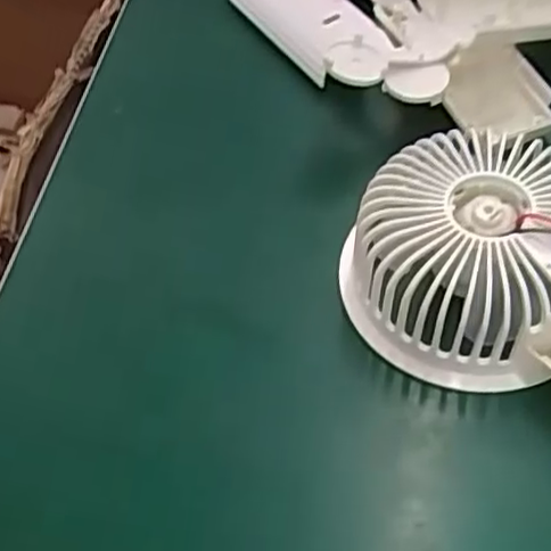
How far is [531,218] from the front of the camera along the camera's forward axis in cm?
24.4

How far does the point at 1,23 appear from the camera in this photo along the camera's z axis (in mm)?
820

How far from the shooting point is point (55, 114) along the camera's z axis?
0.456 metres

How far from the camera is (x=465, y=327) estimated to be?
246 millimetres

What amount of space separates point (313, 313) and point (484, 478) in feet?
0.262

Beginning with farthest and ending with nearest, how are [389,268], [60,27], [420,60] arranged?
[60,27]
[420,60]
[389,268]

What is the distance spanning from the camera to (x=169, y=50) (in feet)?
1.083

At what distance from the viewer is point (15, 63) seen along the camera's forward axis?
0.883m

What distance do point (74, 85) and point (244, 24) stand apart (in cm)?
14.5

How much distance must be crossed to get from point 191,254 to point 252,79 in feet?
0.288

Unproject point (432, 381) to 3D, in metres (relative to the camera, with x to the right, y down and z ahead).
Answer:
(0.052, 0.035, 0.258)

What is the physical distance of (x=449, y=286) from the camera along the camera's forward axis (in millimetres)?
244

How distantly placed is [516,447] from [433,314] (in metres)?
0.051

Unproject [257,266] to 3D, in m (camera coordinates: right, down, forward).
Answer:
(-0.007, -0.003, 0.295)

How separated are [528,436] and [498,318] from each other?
4.0 cm

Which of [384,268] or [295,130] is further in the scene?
[295,130]

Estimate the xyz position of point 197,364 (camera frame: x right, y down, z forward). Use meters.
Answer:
(-0.028, 0.033, 0.280)

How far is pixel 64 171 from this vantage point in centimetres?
30.5

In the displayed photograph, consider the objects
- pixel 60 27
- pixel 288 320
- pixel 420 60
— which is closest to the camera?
pixel 288 320

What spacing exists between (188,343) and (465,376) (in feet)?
0.321

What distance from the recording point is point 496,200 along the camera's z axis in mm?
251

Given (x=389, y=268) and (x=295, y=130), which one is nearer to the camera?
(x=389, y=268)

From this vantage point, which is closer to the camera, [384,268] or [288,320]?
[384,268]
